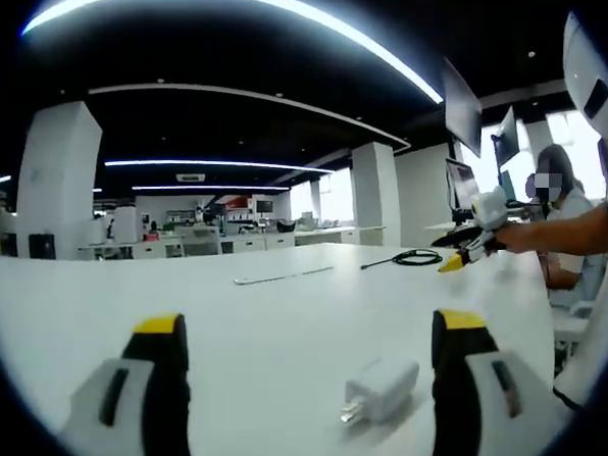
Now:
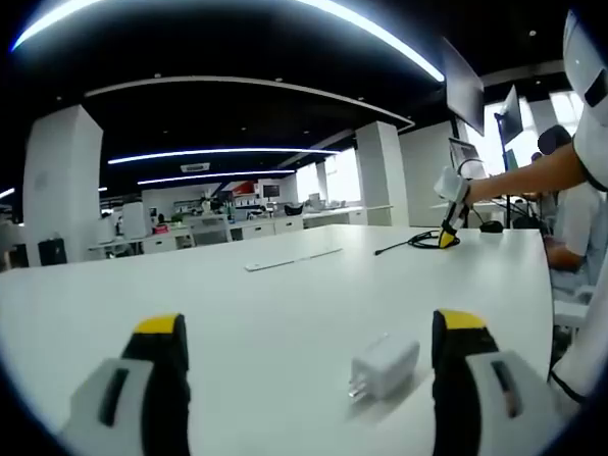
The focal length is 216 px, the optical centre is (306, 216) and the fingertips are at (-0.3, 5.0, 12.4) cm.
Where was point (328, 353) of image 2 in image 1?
[319, 373]
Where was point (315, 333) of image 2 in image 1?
[306, 351]
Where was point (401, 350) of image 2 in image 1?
[398, 372]
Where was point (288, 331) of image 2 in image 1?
[277, 348]
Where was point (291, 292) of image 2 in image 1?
[281, 308]
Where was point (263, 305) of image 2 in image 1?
[252, 320]
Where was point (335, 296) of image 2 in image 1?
[326, 314]
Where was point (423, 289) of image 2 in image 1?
[417, 309]
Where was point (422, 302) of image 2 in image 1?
[417, 322]
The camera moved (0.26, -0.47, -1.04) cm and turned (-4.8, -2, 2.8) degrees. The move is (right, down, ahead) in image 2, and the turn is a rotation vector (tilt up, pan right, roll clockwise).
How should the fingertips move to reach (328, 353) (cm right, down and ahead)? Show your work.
Same point in image 1: (319, 373)
Lens distortion: too large to triangulate
Depth by eye ≈ 18.2 cm
Right of the camera ≈ 2.3 cm
Down from the camera ≈ 13.6 cm
From the fingertips = (right, down, depth) − fingertips = (2.3, 13.6, 18.2) − (-0.3, 5.0, 12.4) = (2.6, 8.6, 5.8) cm
Would the fingertips close on that exact spot? no
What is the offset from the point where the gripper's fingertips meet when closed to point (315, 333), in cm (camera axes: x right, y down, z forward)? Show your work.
Same point in image 1: (306, 351)
Lens distortion: too large to triangulate
Depth by eye ≈ 22.4 cm
Right of the camera ≈ 1.1 cm
Down from the camera ≈ 13.5 cm
From the fingertips = (right, down, depth) − fingertips = (1.1, 13.5, 22.4) − (-0.3, 5.0, 12.4) = (1.4, 8.5, 10.0) cm
Would the fingertips close on that exact spot? no
